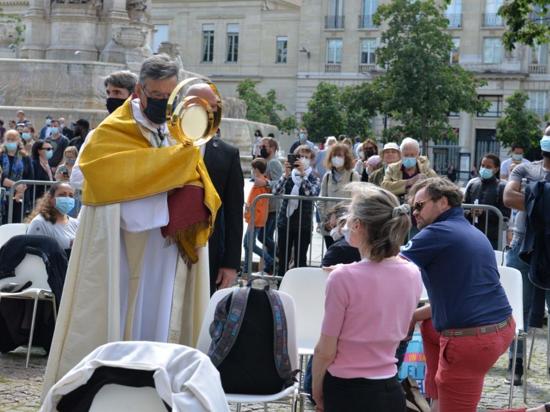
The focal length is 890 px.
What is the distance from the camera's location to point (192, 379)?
327 centimetres

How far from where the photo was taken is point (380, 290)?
421 centimetres

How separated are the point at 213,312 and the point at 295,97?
6179 centimetres

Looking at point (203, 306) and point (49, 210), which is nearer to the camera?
point (203, 306)

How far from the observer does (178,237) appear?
4780 mm

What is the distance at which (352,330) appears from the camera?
13.8ft

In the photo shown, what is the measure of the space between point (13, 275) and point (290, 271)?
110 inches

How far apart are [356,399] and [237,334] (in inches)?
31.2

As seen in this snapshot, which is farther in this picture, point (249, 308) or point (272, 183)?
point (272, 183)

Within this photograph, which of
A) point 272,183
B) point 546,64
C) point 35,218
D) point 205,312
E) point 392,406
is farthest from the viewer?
point 546,64

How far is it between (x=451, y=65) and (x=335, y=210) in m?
42.4

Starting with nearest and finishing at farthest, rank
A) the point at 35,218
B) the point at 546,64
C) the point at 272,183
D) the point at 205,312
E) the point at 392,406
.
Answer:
the point at 392,406 → the point at 205,312 → the point at 35,218 → the point at 272,183 → the point at 546,64

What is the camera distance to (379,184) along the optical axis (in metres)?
10.9

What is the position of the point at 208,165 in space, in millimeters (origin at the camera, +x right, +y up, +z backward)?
(-400, 247, -5380)

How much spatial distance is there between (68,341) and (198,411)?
67.5 inches

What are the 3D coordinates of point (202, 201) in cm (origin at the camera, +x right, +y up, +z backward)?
(-39, 2, -483)

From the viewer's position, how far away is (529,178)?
7.59 metres

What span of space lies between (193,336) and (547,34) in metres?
14.8

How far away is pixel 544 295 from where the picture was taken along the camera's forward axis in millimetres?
7670

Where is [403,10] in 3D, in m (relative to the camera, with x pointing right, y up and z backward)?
(6.27, 9.55, -43.53)

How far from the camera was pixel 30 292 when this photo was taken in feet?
24.5

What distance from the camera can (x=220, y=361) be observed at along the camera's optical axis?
15.3ft

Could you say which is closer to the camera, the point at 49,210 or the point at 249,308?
the point at 249,308
